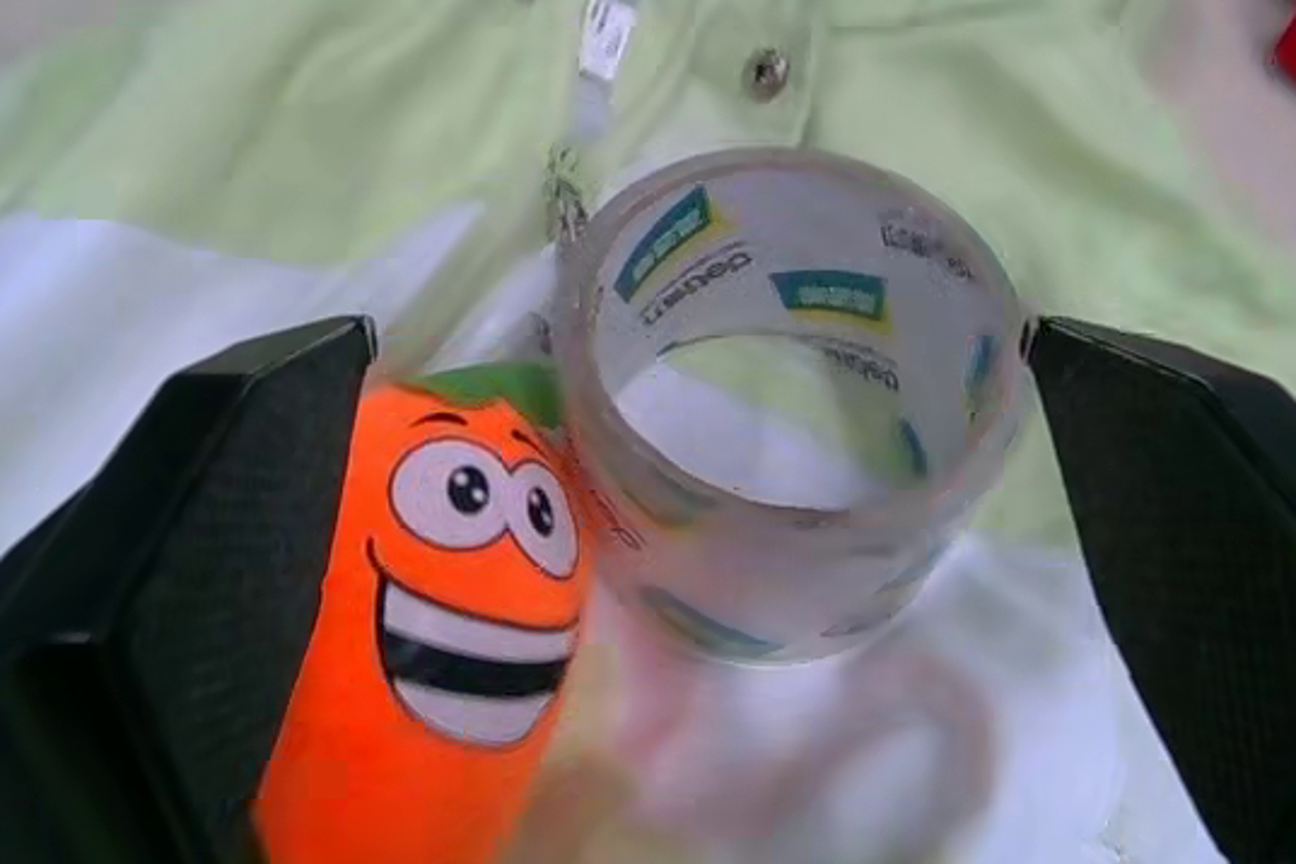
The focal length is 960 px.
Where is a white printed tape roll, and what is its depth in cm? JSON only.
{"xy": [814, 247], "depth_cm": 17.5}
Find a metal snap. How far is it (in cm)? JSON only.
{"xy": [766, 73], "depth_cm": 26.4}
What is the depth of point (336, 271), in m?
0.213
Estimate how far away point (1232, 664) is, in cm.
6.9
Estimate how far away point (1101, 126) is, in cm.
25.7
